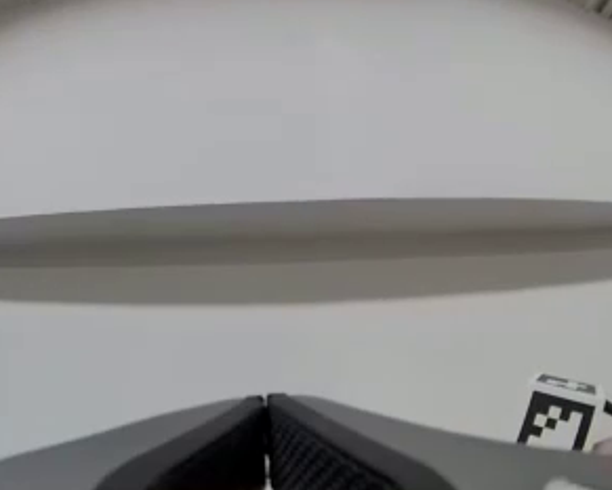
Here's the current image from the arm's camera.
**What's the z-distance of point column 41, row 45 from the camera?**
approx. 0.878 m

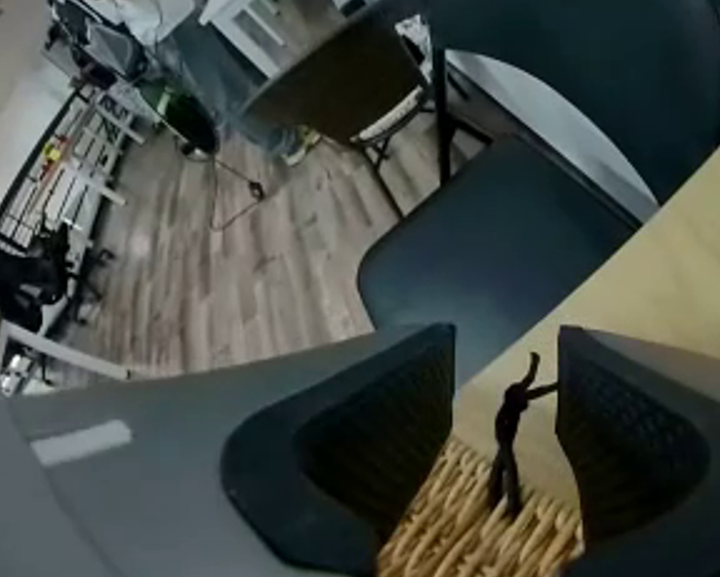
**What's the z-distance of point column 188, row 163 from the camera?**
approx. 2.746 m

